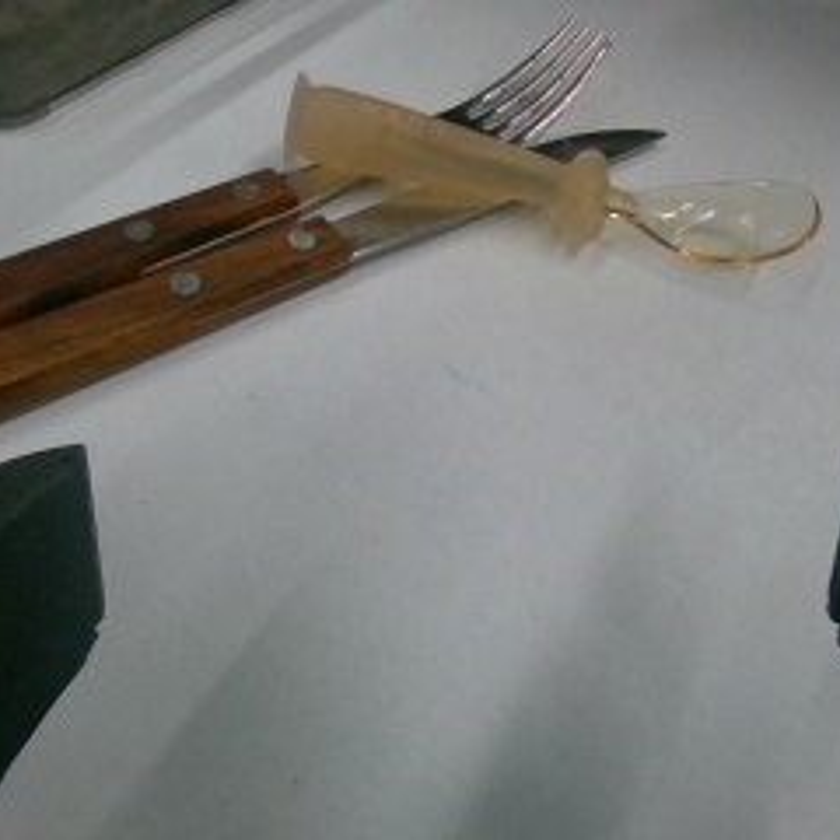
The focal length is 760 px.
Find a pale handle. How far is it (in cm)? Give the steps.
Pixel: (372, 138)
Opposite edges: (287, 119), (606, 200)
Span in pixels = √((606 − 287)² + (200 − 119)²) = 329 px
Real span ≈ 7.8 cm
Distance from the camera = focal length × real span / span in pixels = 760 × 7.8 / 329 = 18.0 cm
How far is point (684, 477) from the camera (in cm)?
15.0
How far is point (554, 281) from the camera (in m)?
0.18
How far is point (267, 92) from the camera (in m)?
0.21
